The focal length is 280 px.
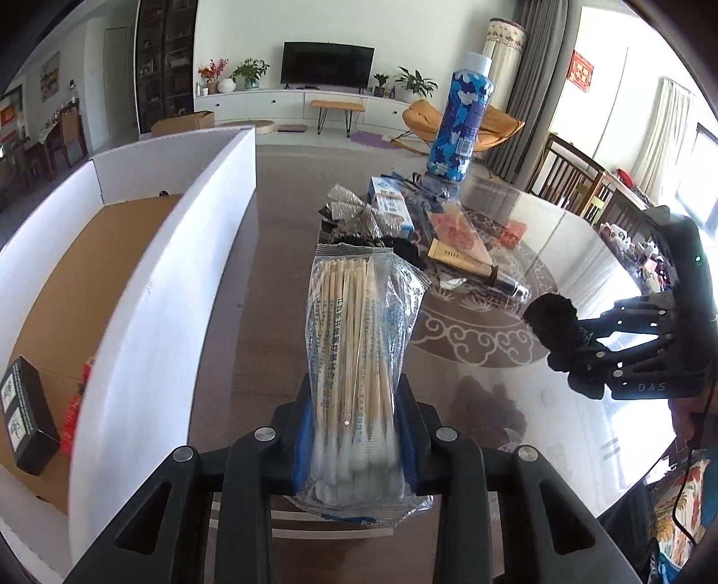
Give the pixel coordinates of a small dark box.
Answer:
(27,427)

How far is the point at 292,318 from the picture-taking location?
0.236 meters

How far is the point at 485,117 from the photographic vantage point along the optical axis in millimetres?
1628

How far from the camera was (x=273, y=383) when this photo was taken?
197 millimetres

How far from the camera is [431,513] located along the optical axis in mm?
148

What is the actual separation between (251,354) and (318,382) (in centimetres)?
12.8

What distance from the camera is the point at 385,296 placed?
0.115 metres

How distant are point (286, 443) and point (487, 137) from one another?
225.4 cm

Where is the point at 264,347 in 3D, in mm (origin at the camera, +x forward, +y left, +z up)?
(214, 70, -29)

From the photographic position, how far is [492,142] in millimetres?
1590

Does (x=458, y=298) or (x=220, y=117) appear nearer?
(x=458, y=298)

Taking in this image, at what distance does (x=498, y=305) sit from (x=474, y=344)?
2.98 inches

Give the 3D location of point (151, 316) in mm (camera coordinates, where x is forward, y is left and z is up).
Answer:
(118, 106, -2)

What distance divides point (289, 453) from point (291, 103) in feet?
9.400

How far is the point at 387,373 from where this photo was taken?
0.333 ft

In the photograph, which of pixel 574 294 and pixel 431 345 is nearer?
pixel 431 345

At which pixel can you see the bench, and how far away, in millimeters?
(338, 106), 1932 millimeters

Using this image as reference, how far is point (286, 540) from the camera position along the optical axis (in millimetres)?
126

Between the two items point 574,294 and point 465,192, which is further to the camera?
point 465,192
